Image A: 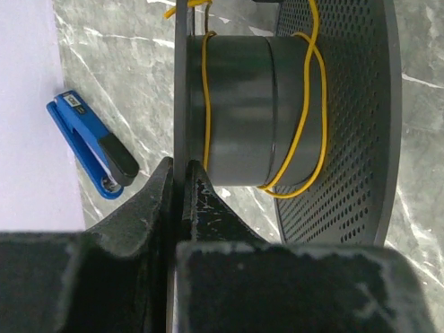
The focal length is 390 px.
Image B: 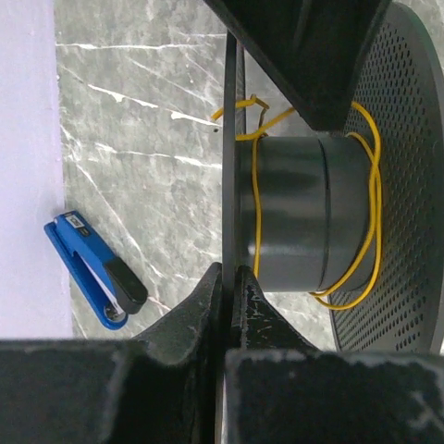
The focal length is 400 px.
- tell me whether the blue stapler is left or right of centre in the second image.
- Left
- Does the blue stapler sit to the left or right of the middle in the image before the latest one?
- Left
